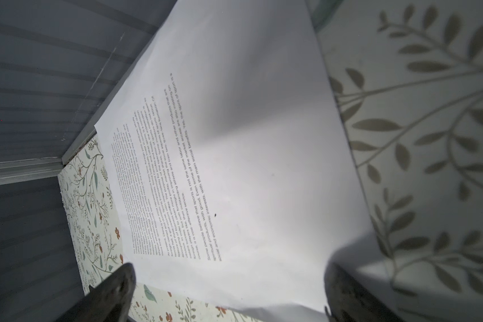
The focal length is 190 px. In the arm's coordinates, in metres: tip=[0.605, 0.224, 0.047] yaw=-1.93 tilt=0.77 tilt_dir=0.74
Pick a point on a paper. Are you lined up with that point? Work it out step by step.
Paper: at (237, 195)
Going straight down, the gripper lands at: (262, 246)
Error right in the image ≈ -0.018 m
Error up in the image ≈ 0.027 m
Image right, in the arm's axes = (cos(yaw), sin(yaw)) = (cos(-1.93), sin(-1.93)) = (-0.352, -0.936)
Image up, in the arm's axes = (-sin(yaw), cos(yaw)) = (0.936, -0.352)
Move = error right · image right + error up · image up = -0.018 · (-0.352, -0.936) + 0.027 · (0.936, -0.352) = (0.032, 0.007) m
New position = tip + move = (0.605, 0.224) + (0.032, 0.007) = (0.637, 0.231) m
Distance to move = √(0.032² + 0.007²) = 0.033 m
Lined up (within 0.02 m)? 0.033 ≥ 0.02, so no
